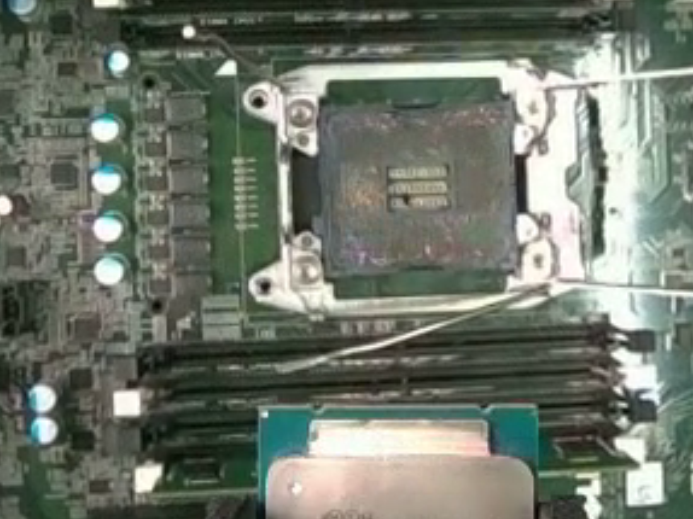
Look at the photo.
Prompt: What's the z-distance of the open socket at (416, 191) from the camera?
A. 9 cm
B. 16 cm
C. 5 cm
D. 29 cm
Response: D

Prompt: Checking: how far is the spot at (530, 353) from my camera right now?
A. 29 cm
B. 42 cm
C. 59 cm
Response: A

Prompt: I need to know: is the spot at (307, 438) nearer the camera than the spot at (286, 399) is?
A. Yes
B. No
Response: A

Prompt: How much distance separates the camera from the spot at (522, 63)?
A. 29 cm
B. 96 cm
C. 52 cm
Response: A

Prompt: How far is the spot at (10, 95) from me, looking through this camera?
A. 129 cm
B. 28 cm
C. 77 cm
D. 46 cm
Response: B

